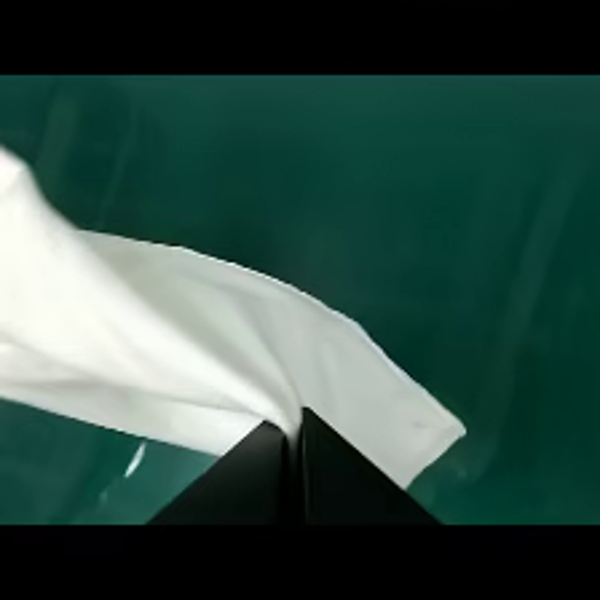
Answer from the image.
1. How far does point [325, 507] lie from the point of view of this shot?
Point [325, 507] lies at roughly 11 centimeters from the camera.
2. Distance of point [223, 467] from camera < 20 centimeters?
yes
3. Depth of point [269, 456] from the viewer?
The camera is separated from point [269, 456] by 13 centimeters.
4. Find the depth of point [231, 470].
Point [231, 470] is at a depth of 13 centimeters.
